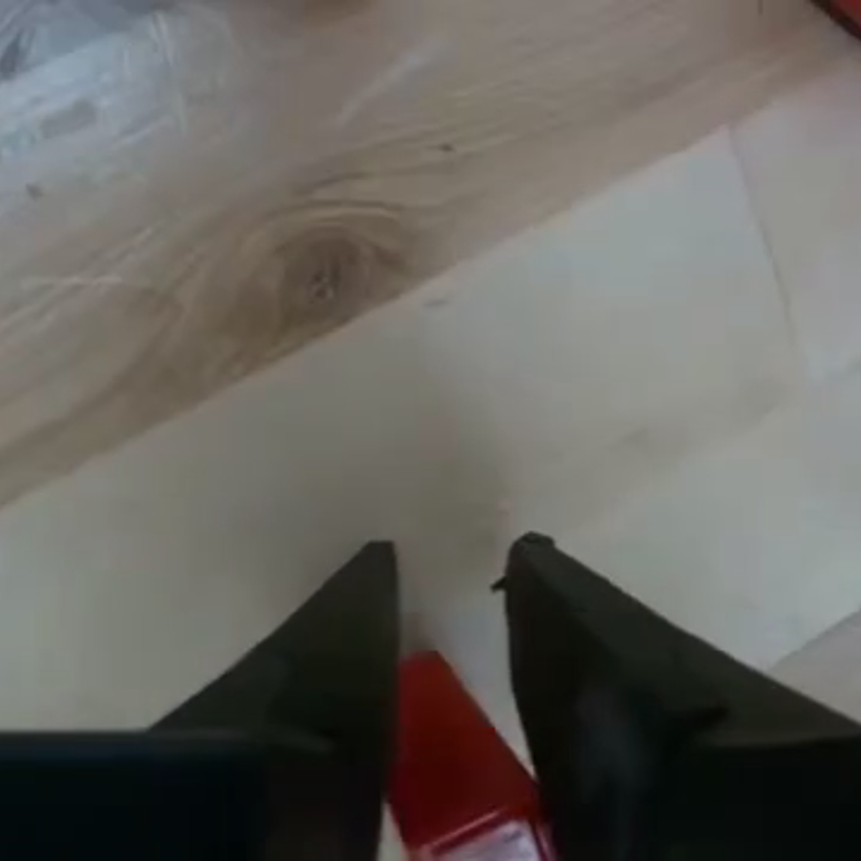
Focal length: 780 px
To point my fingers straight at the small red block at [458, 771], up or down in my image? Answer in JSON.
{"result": "down"}

